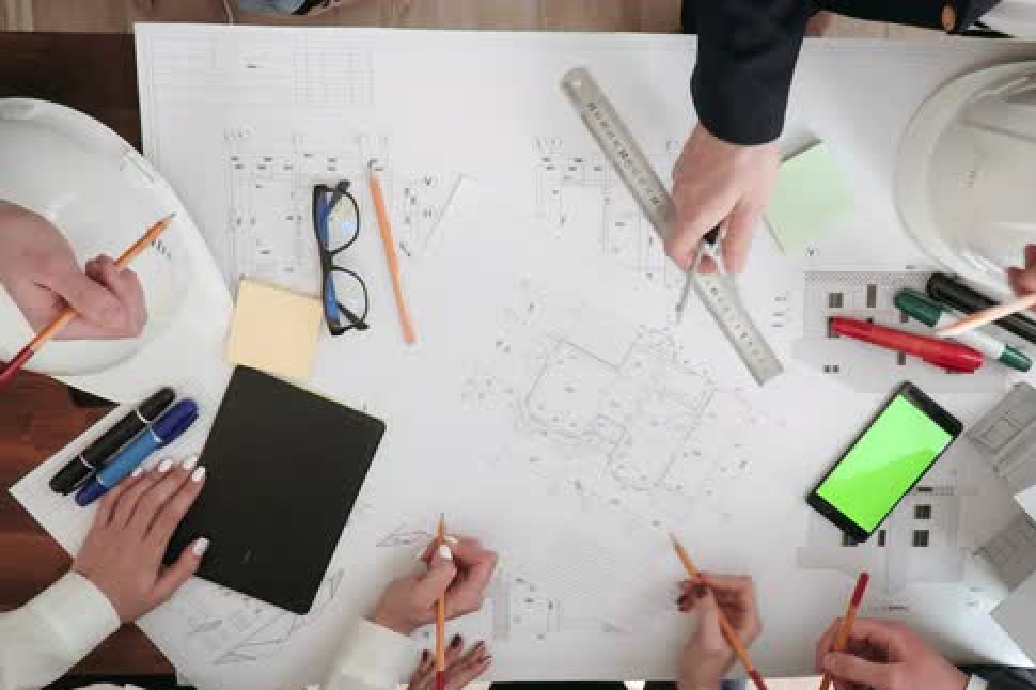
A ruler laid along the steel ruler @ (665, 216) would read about three hundred fifteen millimetres.
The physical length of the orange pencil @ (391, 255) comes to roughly one hundred fifty-eight millimetres.
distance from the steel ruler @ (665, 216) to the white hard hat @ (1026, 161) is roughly three hundred one millimetres
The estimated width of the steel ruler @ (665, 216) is twenty-one millimetres.
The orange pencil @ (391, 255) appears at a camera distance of one thousand one hundred ninety-five millimetres.
